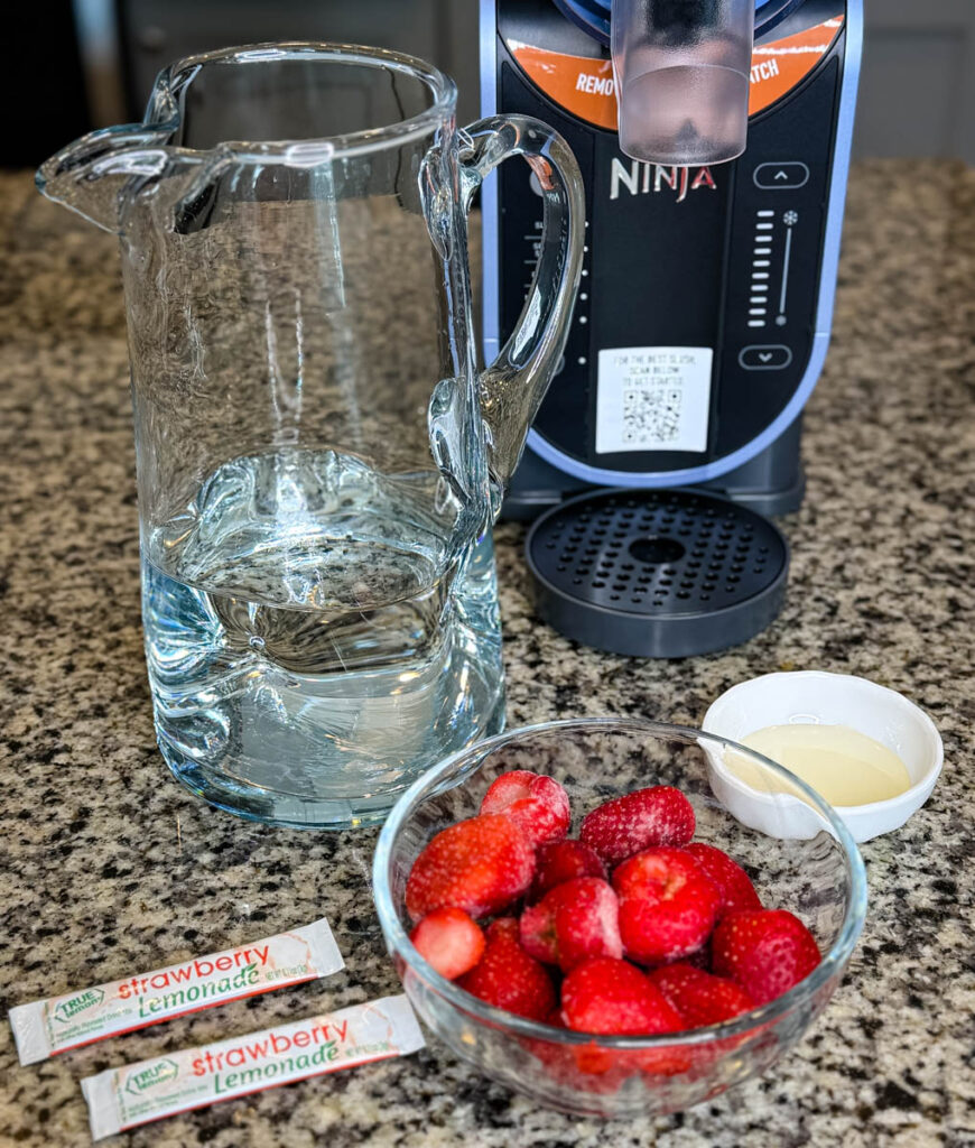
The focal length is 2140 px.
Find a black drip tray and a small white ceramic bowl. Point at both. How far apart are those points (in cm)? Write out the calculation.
Black drip tray: at (656, 572), depth ≈ 87.5 cm
Small white ceramic bowl: at (825, 712), depth ≈ 80.6 cm
Difference across the image ≈ 7.9 cm
Depth difference = 87.5 - 80.6 = 6.9 cm
Distance = √(difference across the image² + depth difference²) = √(7.9² + 6.9²) = 10.5 cm
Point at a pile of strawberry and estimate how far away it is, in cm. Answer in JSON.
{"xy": [599, 914], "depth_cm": 64.6}
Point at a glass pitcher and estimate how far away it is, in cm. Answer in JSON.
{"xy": [319, 417], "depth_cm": 80.3}
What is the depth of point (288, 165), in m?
0.675
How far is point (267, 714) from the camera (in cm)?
77.7
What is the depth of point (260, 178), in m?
0.686
